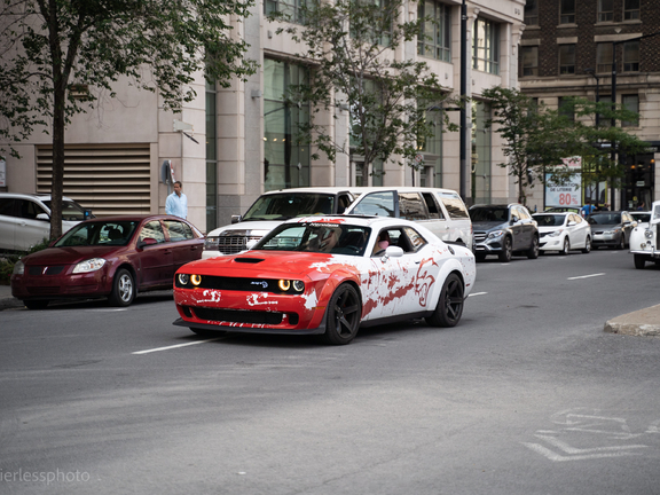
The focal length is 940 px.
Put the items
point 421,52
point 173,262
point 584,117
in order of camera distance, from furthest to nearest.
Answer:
1. point 584,117
2. point 421,52
3. point 173,262

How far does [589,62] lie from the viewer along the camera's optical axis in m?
68.0

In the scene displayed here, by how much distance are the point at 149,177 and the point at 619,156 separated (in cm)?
3661

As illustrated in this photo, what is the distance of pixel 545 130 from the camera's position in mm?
40750

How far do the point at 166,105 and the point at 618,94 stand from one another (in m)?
48.5

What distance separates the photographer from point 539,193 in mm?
71534

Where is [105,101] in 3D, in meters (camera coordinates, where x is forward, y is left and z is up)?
(27.58, 6.60, 4.30)

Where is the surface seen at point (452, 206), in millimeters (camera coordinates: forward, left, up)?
(20089, -2608, 870)

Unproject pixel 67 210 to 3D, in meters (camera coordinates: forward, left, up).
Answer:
(23.22, 6.52, 0.92)

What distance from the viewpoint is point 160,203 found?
27.5 metres

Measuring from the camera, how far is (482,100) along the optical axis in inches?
1889

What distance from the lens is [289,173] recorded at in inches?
1336

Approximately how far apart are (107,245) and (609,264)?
16.1 metres

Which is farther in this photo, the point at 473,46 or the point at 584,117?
the point at 584,117

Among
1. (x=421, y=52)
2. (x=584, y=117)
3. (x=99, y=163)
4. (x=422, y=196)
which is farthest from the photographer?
(x=584, y=117)

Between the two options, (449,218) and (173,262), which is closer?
(173,262)

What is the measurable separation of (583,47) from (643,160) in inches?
370

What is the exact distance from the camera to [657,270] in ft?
76.6

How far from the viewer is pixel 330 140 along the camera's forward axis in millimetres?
31502

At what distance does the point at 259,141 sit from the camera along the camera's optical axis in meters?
31.5

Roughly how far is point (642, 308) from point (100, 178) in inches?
740

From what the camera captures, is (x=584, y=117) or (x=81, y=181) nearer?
(x=81, y=181)

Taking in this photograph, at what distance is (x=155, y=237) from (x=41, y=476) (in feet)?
35.5
